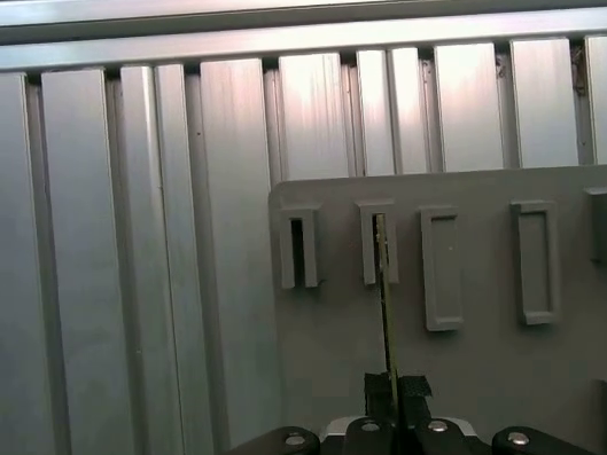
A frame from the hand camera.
Looking at the grey fixture block seen at (534, 218), how wide is it, in inches?
0.8 inches
How much length does the grey fixture block seen at (534, 218) have, in inches?
2.3 inches
